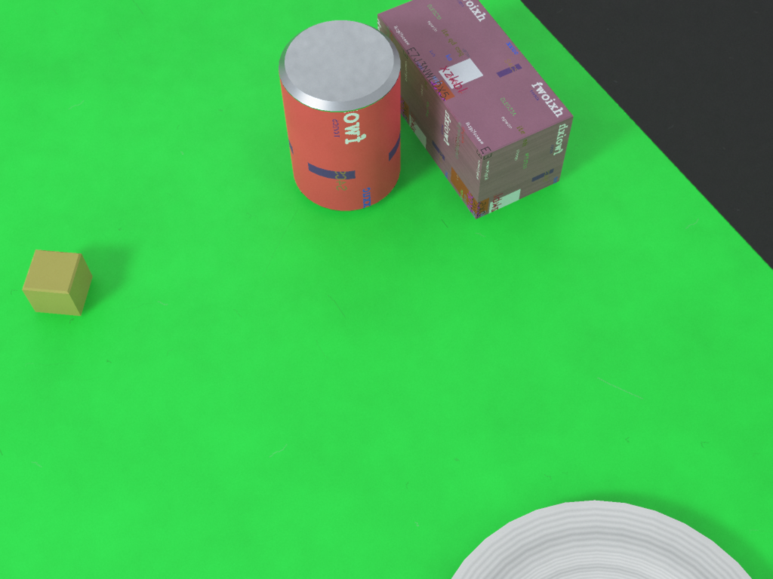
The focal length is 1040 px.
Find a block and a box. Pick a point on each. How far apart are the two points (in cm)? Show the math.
Block: at (57, 283), depth ≈ 64.2 cm
Box: at (476, 102), depth ≈ 66.1 cm
Difference across the image ≈ 28.4 cm
Depth difference = 66.1 − 64.2 = 1.9 cm
Distance = √(difference across the image² + depth difference²) = √(28.4² + 1.9²) = 28.5 cm
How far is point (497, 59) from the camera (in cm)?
68.0
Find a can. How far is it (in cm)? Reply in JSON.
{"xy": [343, 113], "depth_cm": 61.3}
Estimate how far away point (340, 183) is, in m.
0.672
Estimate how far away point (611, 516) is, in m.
0.579
